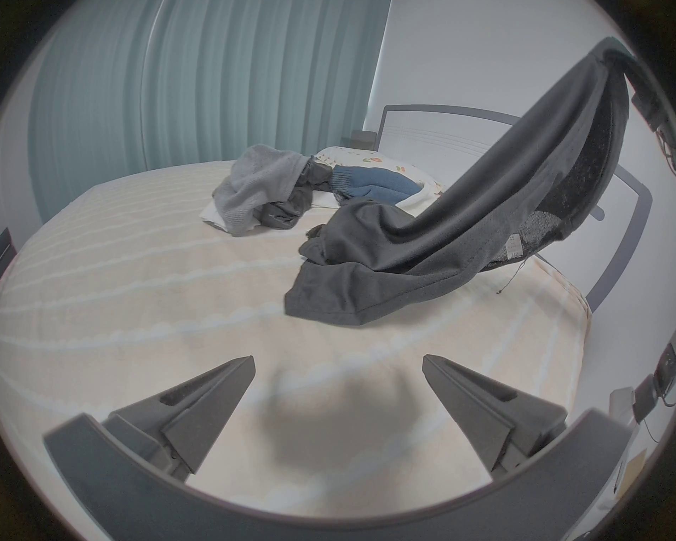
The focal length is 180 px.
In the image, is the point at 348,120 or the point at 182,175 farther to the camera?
the point at 348,120

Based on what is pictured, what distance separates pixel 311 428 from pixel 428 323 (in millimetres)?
161

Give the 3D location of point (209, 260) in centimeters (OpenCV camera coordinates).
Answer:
(-17.3, -1.4, 21.5)

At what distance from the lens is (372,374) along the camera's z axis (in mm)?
143

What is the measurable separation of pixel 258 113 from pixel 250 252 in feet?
4.46

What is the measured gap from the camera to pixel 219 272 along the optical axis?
203mm

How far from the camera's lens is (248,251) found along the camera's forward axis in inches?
9.58

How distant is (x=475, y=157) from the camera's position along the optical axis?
0.58 m

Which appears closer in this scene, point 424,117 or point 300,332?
point 300,332

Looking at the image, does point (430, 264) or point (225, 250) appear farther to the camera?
point (225, 250)

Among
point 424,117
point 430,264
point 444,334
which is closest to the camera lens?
point 430,264

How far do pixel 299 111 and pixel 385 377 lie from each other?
1.59 metres

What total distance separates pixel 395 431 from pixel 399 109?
141.2 centimetres

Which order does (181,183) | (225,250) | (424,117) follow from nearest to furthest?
(225,250)
(181,183)
(424,117)

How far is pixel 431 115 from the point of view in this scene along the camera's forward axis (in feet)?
2.32

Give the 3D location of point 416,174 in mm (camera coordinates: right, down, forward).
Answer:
(345, -424, 716)

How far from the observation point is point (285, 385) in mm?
126

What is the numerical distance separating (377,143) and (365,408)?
146.1 centimetres

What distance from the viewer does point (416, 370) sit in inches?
5.86

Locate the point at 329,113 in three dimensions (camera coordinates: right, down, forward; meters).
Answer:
(-0.064, -1.246, 1.182)

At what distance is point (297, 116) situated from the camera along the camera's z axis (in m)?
1.09

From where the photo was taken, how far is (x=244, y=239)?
263mm

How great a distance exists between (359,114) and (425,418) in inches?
72.09
